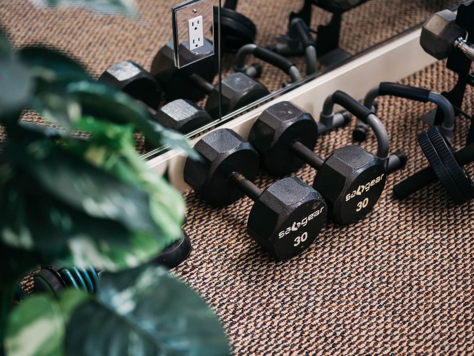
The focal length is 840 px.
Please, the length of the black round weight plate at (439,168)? 0.15 meters.
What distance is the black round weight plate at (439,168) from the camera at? 1.58 meters.
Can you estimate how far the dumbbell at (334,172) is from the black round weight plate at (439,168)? 0.21 meters.
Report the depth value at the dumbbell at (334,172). 1.54 meters.
